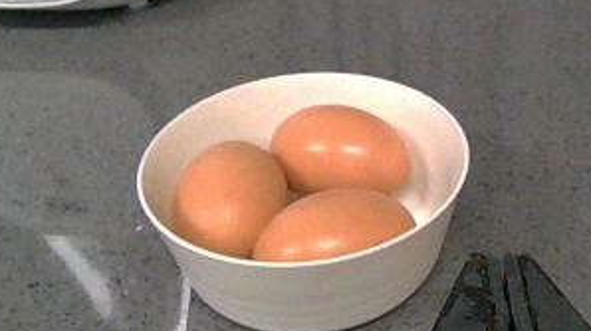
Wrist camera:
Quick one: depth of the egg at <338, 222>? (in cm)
25.7 cm.
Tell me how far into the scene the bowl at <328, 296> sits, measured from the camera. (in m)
0.251 m.
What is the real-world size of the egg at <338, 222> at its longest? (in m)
0.050 m.
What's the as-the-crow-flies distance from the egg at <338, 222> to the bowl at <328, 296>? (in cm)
2.3 cm.
